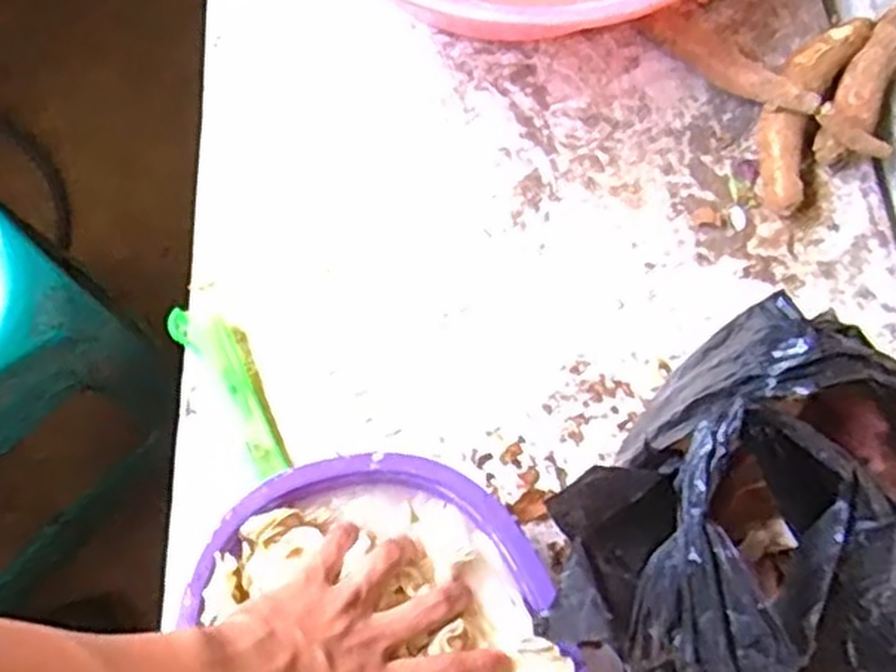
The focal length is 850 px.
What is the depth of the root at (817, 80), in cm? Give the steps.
Edge pixels: (854, 19), (777, 216)
Actual size ≈ 17.5 cm
Apparent size = sqrt((854 - 777)^2 + (216 - 19)^2) = 212 px
Depth = focal length * actual size / apparent size = 850 * 17.5 / 212 = 70.2 cm
